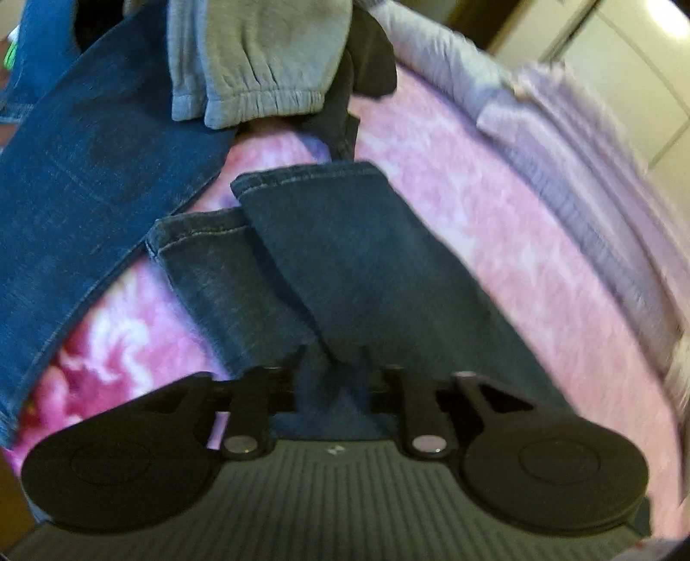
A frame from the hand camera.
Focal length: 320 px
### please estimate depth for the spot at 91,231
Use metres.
about 0.142 meters

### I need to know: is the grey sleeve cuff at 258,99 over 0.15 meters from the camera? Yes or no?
yes

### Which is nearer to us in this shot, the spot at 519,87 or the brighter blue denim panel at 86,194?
the brighter blue denim panel at 86,194

